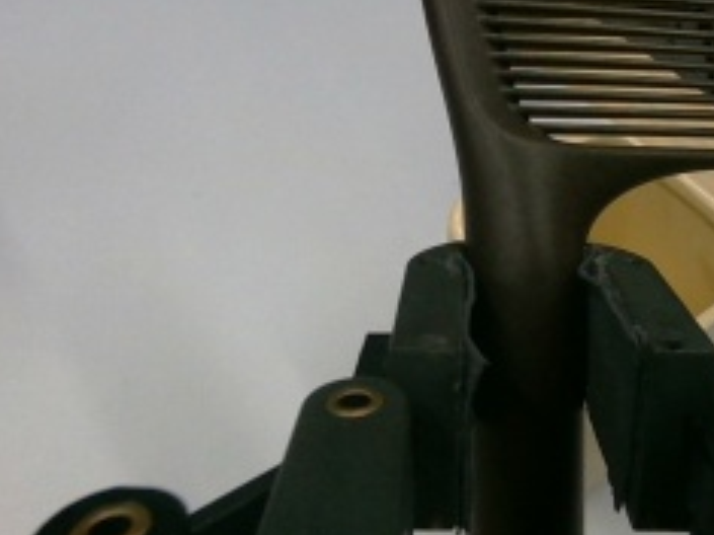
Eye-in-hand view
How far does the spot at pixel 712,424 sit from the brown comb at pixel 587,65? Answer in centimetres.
6.1 cm
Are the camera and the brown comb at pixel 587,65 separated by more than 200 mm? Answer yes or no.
no
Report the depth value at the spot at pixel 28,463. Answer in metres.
0.288 m
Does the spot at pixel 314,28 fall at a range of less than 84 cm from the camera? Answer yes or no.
yes
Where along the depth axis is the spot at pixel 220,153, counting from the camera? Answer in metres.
0.390 m
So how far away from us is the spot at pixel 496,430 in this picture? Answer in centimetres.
9.4 cm
